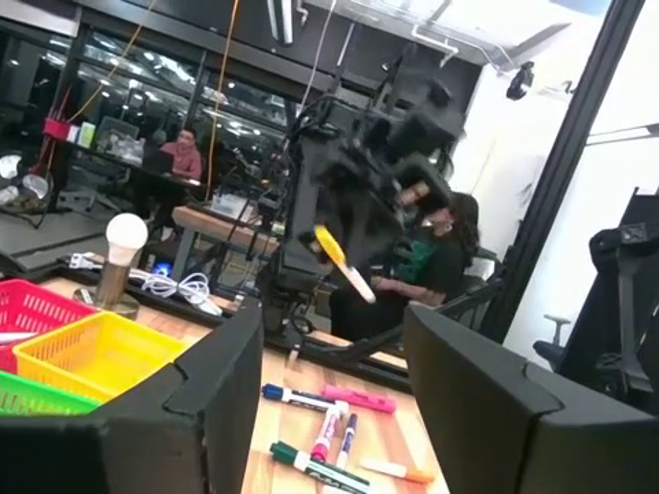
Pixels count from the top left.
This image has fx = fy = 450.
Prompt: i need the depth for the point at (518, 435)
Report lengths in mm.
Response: 64 millimeters

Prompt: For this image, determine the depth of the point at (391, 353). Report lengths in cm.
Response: 88.6 centimeters

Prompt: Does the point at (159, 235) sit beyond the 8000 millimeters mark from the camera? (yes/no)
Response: no

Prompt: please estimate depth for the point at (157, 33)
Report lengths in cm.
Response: 389.4 centimeters

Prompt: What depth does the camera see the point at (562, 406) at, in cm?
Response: 6.2 centimeters

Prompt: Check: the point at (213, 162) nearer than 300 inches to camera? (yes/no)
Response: yes

